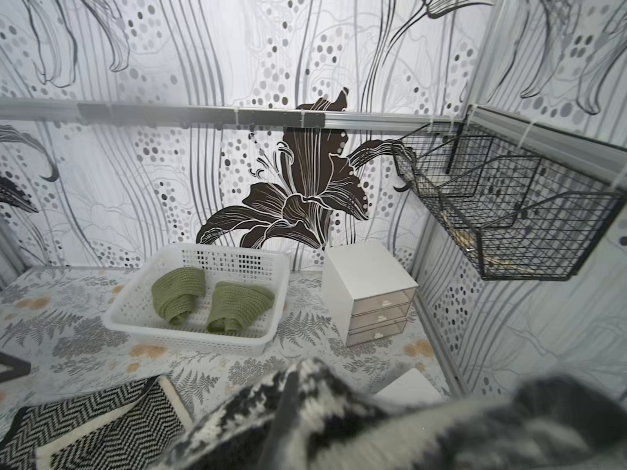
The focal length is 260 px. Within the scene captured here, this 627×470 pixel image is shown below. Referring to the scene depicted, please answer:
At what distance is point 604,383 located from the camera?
0.351 meters

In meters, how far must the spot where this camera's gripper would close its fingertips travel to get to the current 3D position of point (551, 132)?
0.497

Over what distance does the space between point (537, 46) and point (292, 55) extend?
432 millimetres

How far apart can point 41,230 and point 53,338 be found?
13.84 inches

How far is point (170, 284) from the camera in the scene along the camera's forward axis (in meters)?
0.619

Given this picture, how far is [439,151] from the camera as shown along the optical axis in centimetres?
65.6

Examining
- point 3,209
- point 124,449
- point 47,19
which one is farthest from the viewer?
point 3,209

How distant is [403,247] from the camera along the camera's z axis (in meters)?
0.815

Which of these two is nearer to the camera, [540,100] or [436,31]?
[540,100]

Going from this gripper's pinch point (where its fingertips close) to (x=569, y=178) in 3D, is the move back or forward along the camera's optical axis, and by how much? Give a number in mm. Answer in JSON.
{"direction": "forward", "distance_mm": 278}

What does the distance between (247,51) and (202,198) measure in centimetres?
35.3

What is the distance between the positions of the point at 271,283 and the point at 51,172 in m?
0.632

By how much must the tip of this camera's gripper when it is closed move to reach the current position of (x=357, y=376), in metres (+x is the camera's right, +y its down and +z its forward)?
(0.094, 0.228, 0.466)

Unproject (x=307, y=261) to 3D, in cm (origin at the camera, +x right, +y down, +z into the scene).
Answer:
(-2.1, 7.8, 81.8)

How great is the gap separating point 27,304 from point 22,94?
0.471 meters

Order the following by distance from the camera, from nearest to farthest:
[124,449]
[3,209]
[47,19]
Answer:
[124,449] → [47,19] → [3,209]

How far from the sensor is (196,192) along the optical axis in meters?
0.700

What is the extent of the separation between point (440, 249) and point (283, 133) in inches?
19.97

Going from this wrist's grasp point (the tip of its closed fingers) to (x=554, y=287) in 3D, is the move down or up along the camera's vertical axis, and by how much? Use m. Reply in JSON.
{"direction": "down", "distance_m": 0.025}

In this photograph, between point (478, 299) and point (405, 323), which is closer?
point (478, 299)

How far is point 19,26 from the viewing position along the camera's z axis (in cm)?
49.8

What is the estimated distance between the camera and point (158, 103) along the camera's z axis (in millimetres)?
583

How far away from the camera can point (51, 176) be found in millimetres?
663

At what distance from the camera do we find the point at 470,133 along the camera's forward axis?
0.591 meters

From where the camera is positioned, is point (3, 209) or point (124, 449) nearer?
point (124, 449)

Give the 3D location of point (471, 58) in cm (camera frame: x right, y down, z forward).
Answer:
(33.5, -35.0, 57.4)

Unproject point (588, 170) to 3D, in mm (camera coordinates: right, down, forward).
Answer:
(346, -75, 346)
